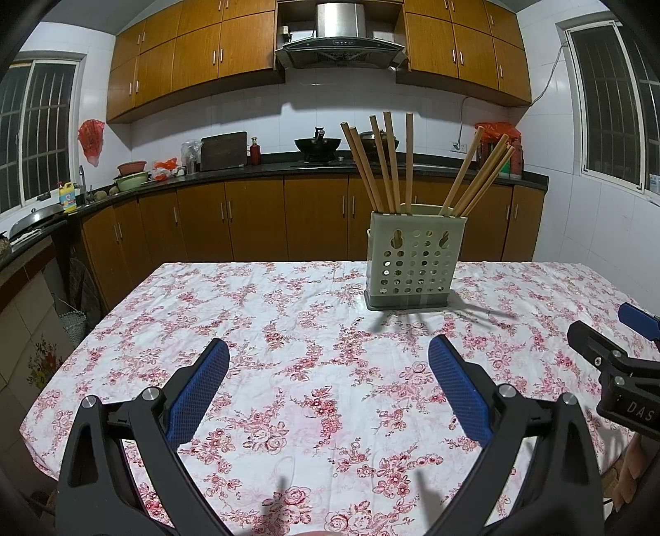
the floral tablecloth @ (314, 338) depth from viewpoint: 31.2 centimetres
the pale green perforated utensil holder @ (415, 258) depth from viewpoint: 33.2 centimetres
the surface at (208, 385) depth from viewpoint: 8.6 centimetres
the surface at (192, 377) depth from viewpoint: 7.7 centimetres
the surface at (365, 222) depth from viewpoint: 153.6 centimetres
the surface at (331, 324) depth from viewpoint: 34.0 centimetres
